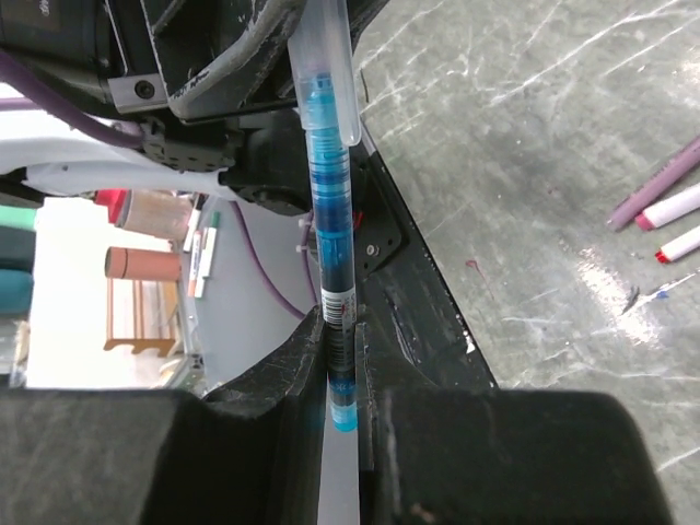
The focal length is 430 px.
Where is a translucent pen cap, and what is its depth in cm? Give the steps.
Pixel: (319, 44)
Endpoints: (293, 77), (352, 70)
Apparent span = √((352 − 293)² + (77 − 70)²) = 59 px
Real span ≈ 1.2 cm
Distance from the camera = focal length × real span / apparent span = 430 × 1.2 / 59 = 8.7 cm
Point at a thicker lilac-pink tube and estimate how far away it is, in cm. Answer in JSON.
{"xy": [679, 161], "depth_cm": 24.9}
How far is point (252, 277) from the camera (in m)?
0.646
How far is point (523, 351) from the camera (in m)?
0.316
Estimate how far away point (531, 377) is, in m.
0.309
